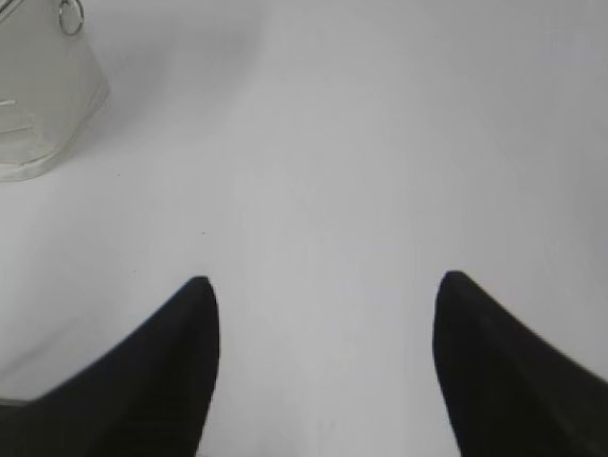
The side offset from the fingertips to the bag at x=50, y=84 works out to 18.8cm left.
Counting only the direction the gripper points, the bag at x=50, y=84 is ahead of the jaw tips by 27.3cm.
